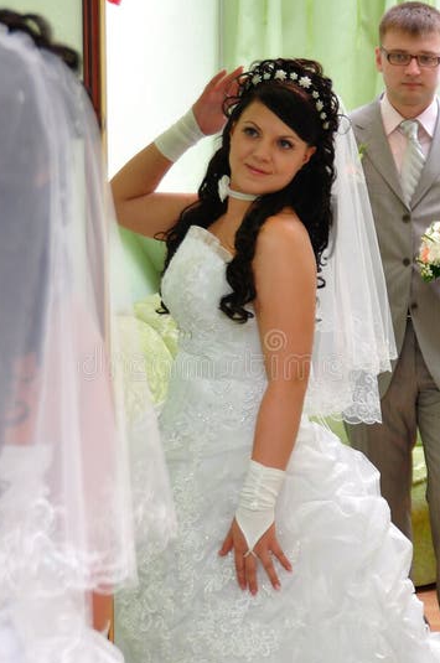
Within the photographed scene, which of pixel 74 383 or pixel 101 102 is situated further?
pixel 101 102

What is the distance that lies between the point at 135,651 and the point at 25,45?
1187mm

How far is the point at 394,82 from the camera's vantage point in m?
1.92

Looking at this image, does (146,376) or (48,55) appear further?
(146,376)

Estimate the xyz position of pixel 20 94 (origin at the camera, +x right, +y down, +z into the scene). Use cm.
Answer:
(-24, -28, 133)

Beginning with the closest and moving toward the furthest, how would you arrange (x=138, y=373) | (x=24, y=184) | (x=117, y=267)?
(x=24, y=184), (x=117, y=267), (x=138, y=373)

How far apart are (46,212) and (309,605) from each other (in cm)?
100

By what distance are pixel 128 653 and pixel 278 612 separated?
0.30 m

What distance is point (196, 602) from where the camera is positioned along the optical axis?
204cm

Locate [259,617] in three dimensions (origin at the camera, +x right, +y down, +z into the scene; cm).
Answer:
(7, 52, 202)

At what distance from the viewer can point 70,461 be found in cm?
133

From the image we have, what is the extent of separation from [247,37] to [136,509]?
87cm

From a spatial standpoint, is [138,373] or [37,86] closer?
[37,86]

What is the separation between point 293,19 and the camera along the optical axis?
1.91m

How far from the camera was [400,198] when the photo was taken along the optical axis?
1.92 m

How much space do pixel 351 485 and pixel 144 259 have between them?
550mm

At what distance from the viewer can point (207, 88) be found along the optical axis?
77.4 inches

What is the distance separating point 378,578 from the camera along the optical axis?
1.98m

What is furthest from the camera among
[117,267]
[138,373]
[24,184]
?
[138,373]

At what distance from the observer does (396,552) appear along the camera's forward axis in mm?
1965

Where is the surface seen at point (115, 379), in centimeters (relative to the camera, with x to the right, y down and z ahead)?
(-15, 7, 155)

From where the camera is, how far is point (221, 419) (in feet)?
6.54

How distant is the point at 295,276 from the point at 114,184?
380mm
